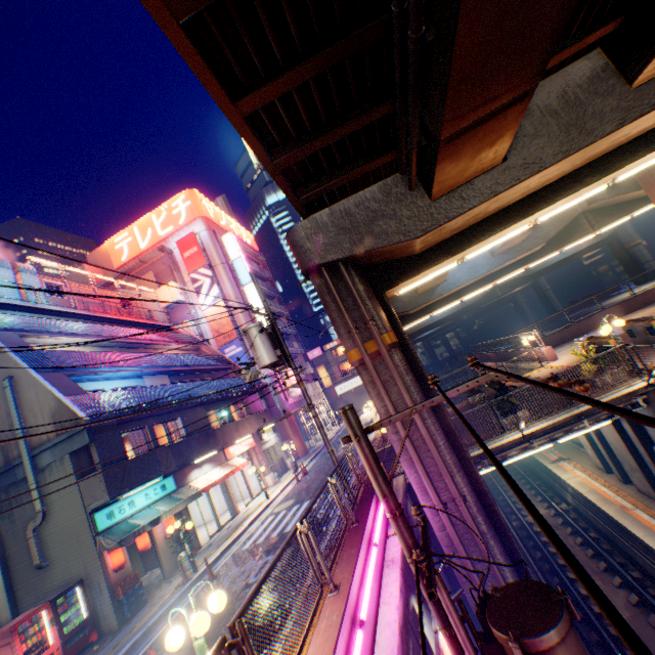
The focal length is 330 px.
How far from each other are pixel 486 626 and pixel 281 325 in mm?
41844

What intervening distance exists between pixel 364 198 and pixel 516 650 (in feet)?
31.2

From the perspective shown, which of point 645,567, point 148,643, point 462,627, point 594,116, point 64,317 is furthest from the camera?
point 64,317

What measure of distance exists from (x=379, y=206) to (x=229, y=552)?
52.2 feet

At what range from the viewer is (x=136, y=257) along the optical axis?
39.3 meters

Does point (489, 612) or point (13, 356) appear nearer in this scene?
point (489, 612)

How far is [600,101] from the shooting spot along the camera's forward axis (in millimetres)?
8391

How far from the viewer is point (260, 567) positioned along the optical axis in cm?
1168

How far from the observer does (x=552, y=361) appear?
66.8 ft

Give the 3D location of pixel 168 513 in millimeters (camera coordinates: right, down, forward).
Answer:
(-7133, 8326, 14680)

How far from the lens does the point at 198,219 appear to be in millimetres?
37906

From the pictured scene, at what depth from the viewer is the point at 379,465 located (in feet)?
13.7

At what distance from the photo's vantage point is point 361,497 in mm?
9906

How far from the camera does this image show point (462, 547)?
8.43 meters

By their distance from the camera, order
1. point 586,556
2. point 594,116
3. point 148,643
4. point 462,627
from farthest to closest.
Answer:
point 586,556
point 148,643
point 594,116
point 462,627

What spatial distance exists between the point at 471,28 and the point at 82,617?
19.4 metres

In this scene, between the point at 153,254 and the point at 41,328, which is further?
the point at 153,254

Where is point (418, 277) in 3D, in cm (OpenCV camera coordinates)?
(299, -164, 1080)

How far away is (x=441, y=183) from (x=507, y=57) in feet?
10.7

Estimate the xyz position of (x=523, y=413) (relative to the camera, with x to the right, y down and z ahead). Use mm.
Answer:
(7364, 3249, 12305)

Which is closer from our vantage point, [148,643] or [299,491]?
[148,643]

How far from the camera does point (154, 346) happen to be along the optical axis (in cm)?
2606

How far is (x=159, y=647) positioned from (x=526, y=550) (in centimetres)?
1748
